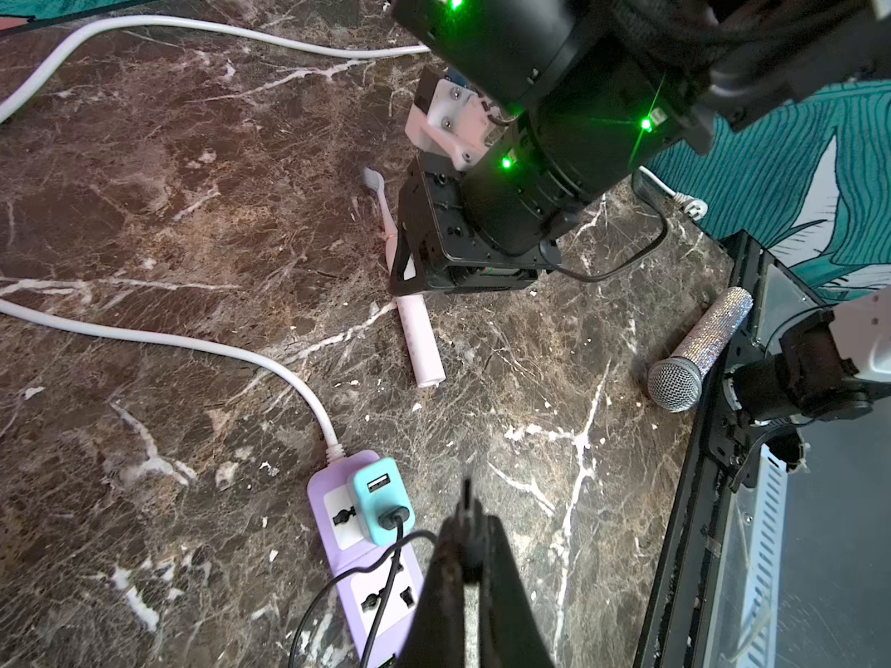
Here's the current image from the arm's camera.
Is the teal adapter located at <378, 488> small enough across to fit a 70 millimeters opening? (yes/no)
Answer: Yes
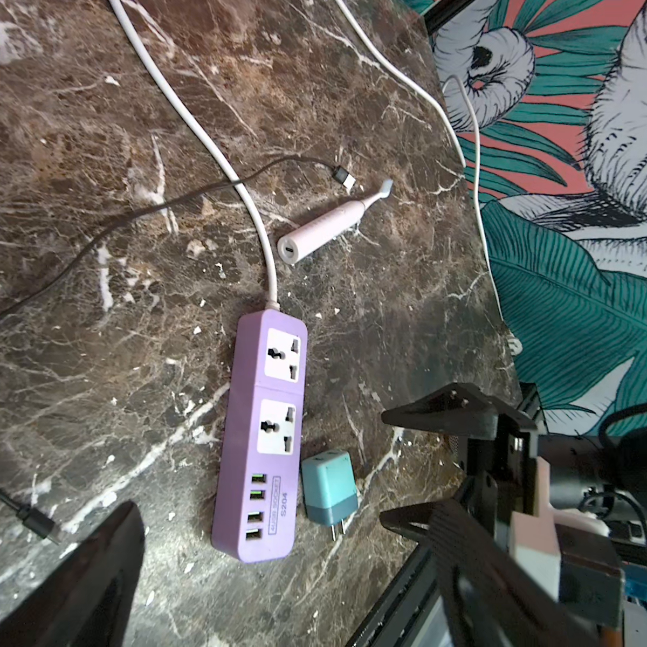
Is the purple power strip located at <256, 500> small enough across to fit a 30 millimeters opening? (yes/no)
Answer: No
